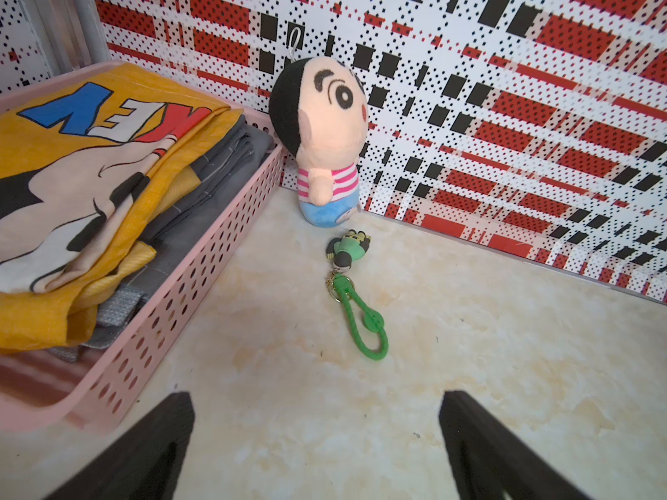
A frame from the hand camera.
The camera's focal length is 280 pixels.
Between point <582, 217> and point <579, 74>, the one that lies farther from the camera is point <582, 217>.
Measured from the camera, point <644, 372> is 365 mm away.
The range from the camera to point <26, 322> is 144 mm.
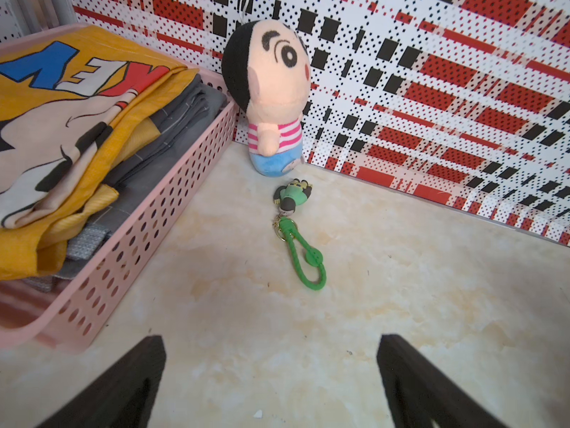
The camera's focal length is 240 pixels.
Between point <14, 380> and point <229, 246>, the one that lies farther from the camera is point <229, 246>.
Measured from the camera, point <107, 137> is 195 mm away.
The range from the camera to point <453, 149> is 421 mm.
